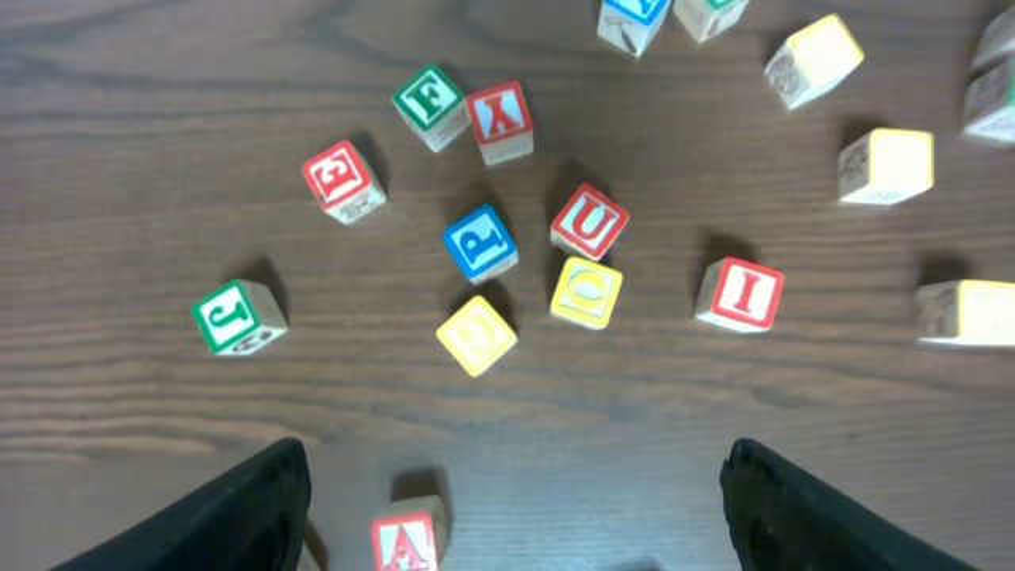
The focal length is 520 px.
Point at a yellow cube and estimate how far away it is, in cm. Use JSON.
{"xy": [478, 335], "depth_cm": 26.0}
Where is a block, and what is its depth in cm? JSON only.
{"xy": [238, 316], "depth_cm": 26.8}
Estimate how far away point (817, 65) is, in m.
0.27
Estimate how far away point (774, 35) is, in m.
0.30
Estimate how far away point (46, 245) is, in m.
0.31
